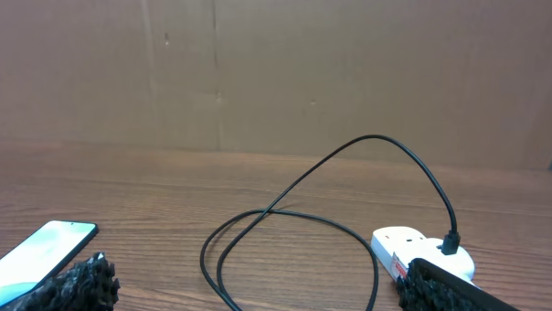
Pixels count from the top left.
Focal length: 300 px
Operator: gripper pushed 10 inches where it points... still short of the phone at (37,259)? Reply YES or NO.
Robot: NO
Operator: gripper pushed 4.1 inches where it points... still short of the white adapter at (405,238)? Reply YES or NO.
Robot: YES
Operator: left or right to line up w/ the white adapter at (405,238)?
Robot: Right, judging by the image.
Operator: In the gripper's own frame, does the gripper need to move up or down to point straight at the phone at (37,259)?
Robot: In the gripper's frame, pointing straight at the phone at (37,259) requires the gripper to move down.
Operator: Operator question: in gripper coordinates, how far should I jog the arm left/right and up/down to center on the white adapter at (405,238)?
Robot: Go 169 millimetres to the right and 157 millimetres down.
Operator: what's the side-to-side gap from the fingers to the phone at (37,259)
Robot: Close to 263 millimetres to the left.
